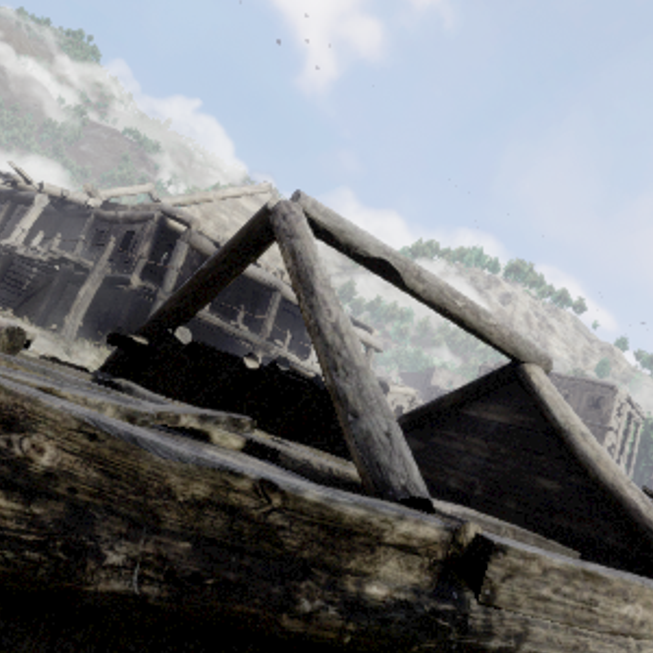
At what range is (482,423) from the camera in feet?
36.9

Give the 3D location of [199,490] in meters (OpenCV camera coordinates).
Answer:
(-0.63, 0.82, 3.63)

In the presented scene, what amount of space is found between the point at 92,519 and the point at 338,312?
12.7 feet

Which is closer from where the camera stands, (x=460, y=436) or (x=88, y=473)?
(x=88, y=473)

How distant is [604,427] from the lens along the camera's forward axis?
4542 centimetres

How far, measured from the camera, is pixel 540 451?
1007cm

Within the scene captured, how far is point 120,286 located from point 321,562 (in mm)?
21327

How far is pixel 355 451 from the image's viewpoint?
17.9ft

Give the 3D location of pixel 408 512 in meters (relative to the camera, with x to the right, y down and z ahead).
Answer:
(0.55, 1.19, 4.53)

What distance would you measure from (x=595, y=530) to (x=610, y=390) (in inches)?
1596

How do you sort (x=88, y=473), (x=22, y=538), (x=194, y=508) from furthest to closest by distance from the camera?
(x=194, y=508), (x=88, y=473), (x=22, y=538)

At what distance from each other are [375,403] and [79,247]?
19.6m

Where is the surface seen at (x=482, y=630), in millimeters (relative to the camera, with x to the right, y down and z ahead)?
(1026, 1953, 4562)

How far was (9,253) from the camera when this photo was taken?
25.9 meters

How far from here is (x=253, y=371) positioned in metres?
11.8

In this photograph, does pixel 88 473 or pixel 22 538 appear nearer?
pixel 22 538

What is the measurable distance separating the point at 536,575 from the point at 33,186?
27.3 m

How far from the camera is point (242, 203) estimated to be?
2801 cm

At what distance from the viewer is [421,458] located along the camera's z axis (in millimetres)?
12033

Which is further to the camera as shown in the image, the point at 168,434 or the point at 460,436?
the point at 460,436

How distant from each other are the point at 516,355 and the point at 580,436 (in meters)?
1.82

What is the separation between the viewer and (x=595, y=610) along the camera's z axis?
17.1 ft

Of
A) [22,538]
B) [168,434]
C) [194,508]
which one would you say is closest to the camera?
[22,538]
